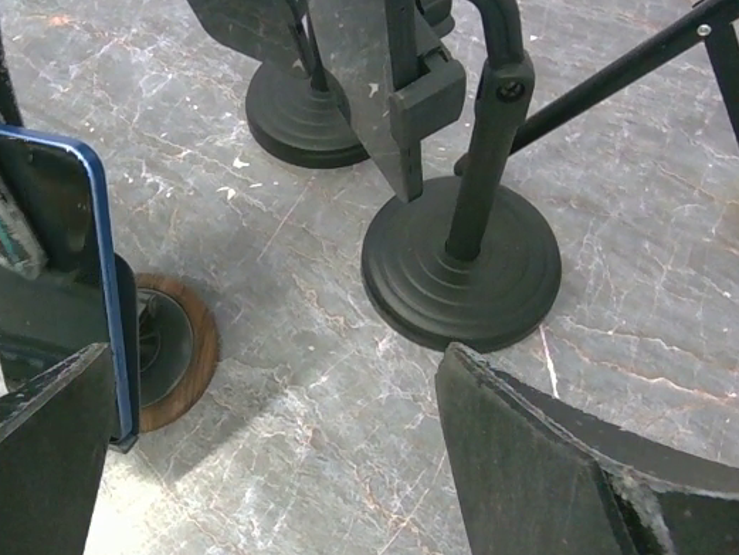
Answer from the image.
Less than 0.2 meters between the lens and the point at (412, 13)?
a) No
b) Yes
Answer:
b
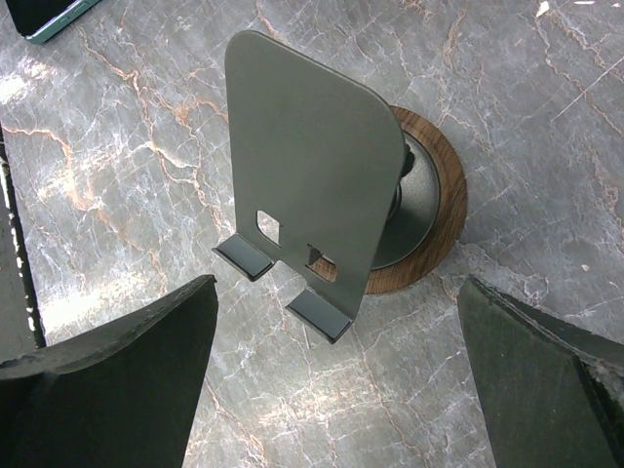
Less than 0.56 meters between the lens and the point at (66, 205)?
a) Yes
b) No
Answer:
a
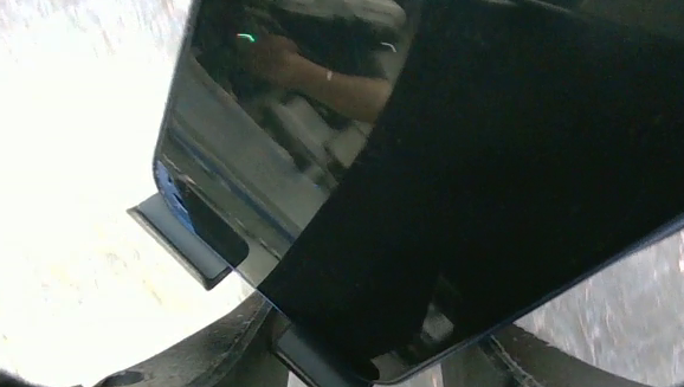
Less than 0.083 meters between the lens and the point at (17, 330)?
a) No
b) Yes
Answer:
a
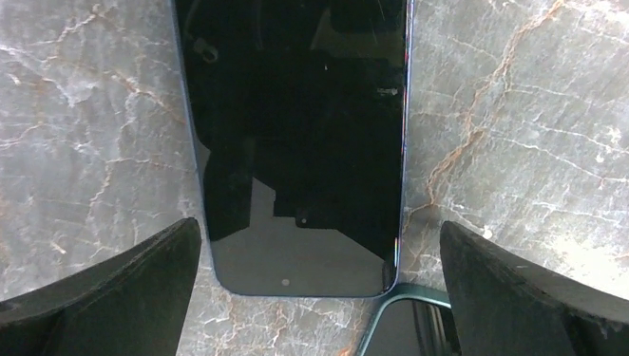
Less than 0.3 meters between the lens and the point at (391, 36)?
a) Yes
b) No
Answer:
a
